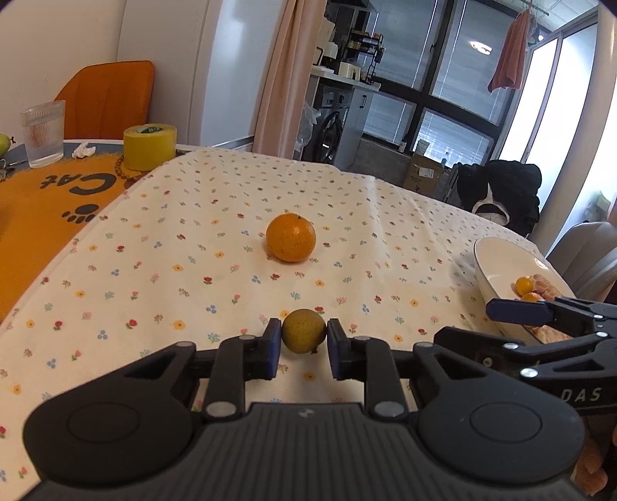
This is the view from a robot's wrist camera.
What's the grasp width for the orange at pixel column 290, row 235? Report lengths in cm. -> 4.2
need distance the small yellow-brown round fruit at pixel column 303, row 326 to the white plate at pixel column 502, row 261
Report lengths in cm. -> 29.8
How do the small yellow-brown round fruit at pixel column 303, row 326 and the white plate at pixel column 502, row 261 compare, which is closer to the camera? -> small yellow-brown round fruit
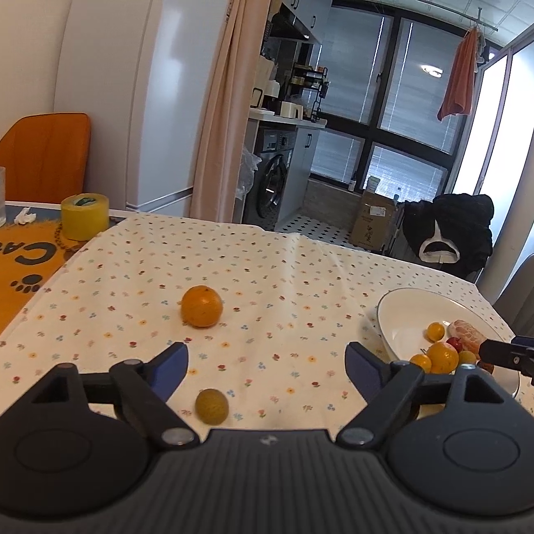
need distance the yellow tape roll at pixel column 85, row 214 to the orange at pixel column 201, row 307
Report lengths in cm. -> 25.2
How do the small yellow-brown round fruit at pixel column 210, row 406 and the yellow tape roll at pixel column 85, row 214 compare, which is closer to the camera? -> small yellow-brown round fruit
